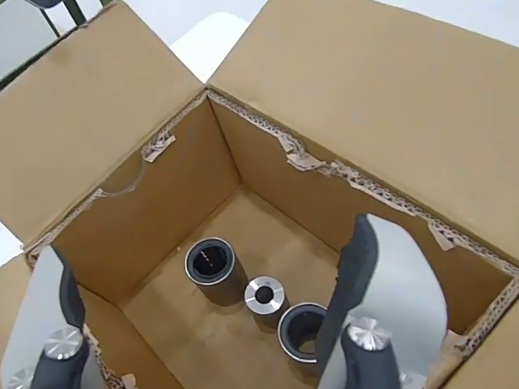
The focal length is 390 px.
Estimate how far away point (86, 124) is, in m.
0.355
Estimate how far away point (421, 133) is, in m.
0.256
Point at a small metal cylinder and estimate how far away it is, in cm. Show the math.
Pixel: (210, 264)
Edges: (195, 284), (238, 261)
Span in the image = √((238 − 195)² + (284 − 261)²) = 49 px
True span ≈ 4.6 cm
Depth = focal length × true span / span in the image = 390 × 4.6 / 49 = 36.6 cm
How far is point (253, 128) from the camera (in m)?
0.346
